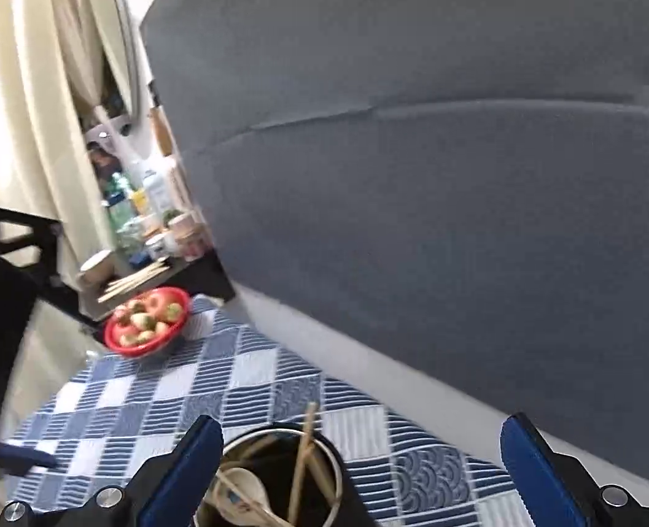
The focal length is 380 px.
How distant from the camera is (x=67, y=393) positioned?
63.6 cm

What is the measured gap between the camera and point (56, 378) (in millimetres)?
1161

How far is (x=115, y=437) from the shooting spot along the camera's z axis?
0.487m

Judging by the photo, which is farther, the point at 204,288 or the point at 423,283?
the point at 204,288

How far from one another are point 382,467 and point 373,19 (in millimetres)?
412

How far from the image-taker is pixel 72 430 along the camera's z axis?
1.727ft

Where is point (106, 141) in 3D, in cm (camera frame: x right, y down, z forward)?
(-81.1, -47.8, 119.1)

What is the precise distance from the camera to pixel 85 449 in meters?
0.478

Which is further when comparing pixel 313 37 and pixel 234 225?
pixel 234 225

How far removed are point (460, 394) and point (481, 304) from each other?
0.145m

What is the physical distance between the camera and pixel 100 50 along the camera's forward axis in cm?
111.1

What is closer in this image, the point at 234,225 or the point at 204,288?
the point at 234,225

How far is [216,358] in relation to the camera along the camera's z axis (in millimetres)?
597

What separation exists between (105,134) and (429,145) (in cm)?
133.9

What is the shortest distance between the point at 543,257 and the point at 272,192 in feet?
1.164

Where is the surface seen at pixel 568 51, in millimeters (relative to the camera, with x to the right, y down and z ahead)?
(130, -126, 154)

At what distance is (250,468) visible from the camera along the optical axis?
0.771ft
